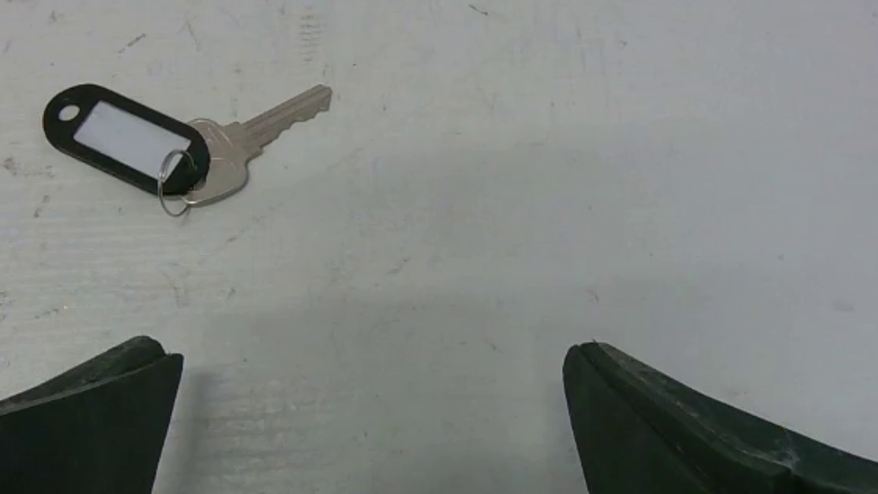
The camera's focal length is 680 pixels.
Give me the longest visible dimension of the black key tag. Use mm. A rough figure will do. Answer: My estimate is 49 mm.
